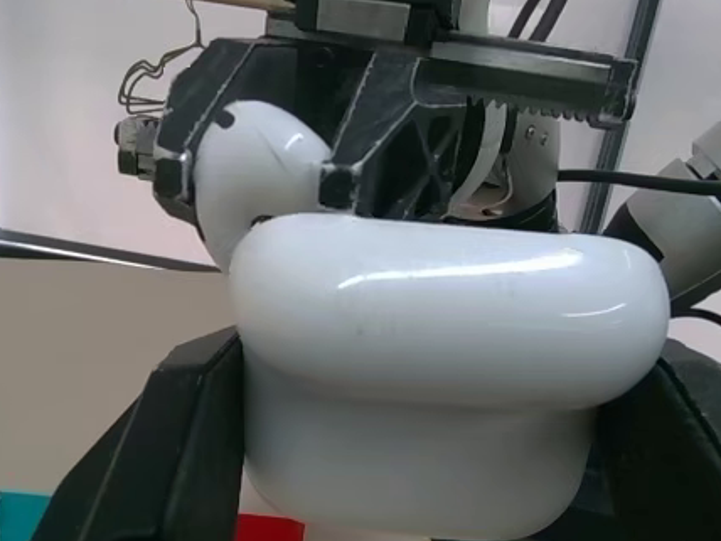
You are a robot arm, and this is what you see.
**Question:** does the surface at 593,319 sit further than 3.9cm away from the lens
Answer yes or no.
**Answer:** yes

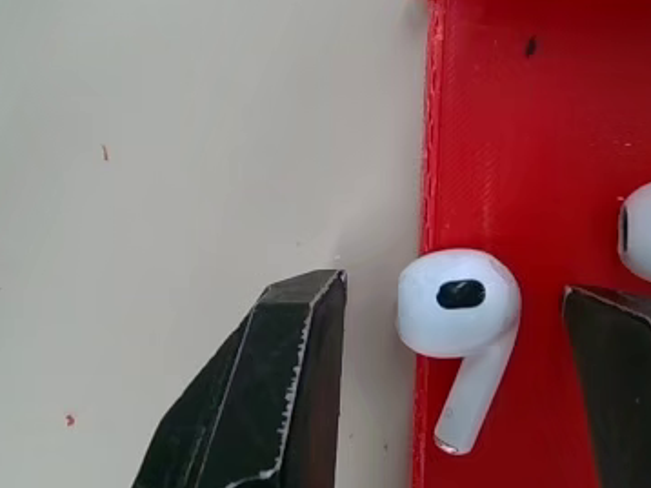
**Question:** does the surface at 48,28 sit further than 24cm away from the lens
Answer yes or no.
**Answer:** no

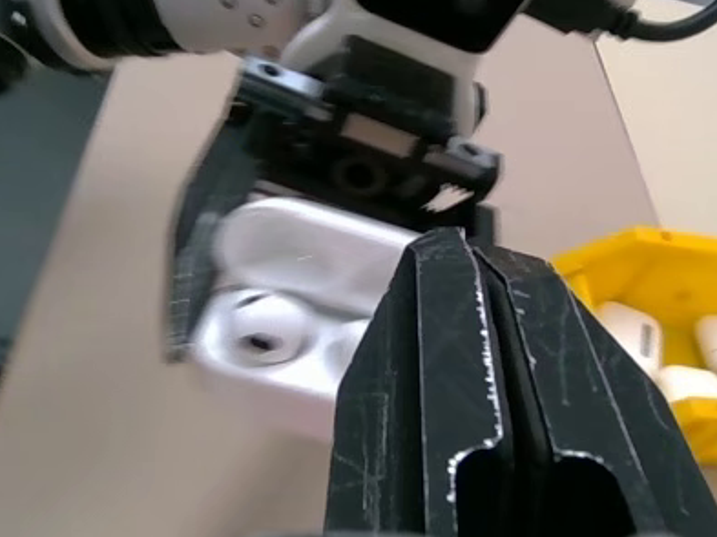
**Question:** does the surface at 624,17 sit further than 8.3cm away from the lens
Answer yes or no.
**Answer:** yes

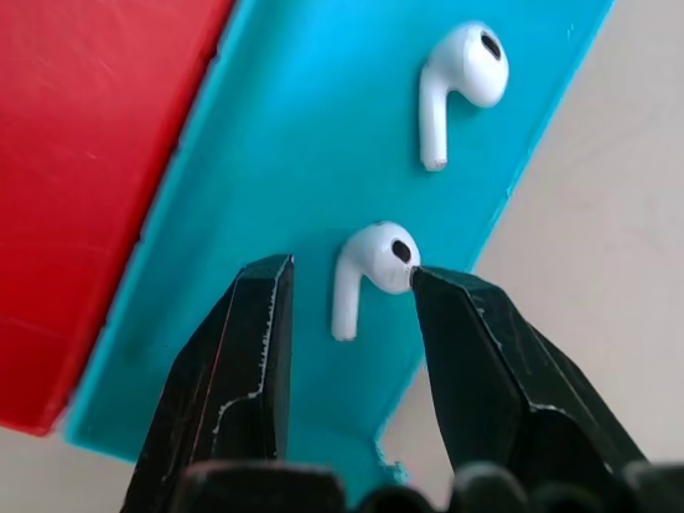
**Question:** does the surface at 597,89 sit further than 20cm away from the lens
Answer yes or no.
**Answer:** no

